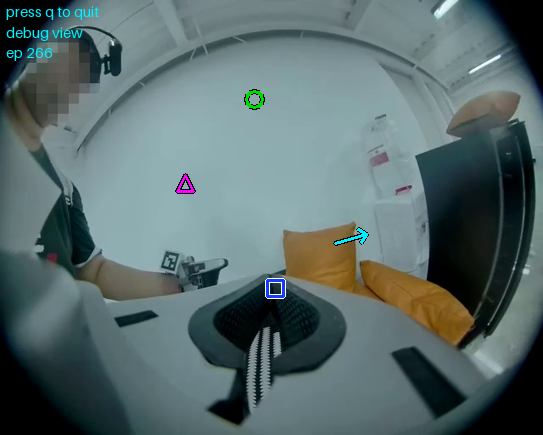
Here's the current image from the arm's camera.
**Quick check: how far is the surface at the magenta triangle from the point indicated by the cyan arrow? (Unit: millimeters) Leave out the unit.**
1156

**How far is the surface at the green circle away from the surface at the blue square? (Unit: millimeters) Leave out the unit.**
966

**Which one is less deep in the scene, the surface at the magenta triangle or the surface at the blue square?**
surface at the blue square

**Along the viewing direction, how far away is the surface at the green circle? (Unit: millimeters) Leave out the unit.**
641

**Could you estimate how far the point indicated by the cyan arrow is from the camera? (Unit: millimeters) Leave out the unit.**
707

